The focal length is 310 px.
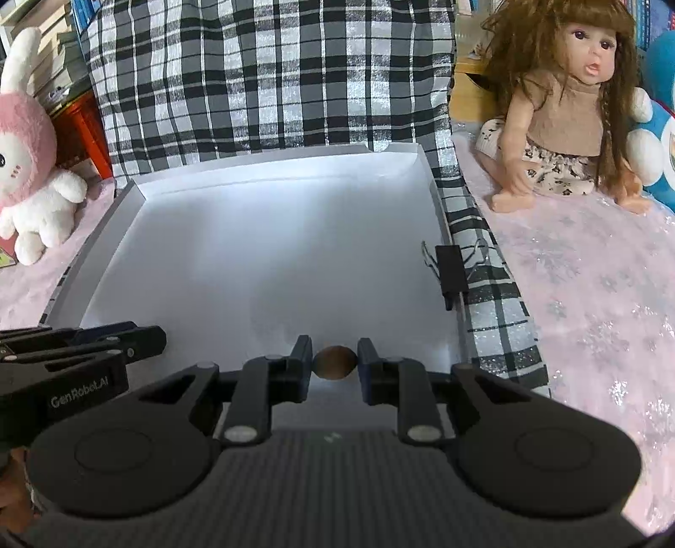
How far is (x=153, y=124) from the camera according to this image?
269 millimetres

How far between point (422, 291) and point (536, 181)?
0.174 metres

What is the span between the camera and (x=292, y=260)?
0.741 feet

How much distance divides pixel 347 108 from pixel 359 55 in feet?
0.182

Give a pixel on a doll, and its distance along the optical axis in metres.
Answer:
(561,105), 0.200 metres

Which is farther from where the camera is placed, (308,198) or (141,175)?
(141,175)

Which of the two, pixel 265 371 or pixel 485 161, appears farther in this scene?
pixel 485 161

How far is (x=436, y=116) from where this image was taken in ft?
0.874

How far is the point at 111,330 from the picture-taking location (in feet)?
0.497

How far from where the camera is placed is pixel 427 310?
186 millimetres

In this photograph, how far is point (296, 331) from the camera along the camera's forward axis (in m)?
0.191

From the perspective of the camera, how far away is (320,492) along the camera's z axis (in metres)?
0.041

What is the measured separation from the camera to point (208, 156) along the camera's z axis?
0.297 m

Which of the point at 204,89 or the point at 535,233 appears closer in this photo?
the point at 535,233

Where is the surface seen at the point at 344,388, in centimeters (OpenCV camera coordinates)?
(0.6, 6.7, 16.6)

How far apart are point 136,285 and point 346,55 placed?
0.280m

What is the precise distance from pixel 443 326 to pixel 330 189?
0.152 metres

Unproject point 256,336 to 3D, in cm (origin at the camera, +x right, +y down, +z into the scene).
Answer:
(-4.9, 4.3, 19.2)
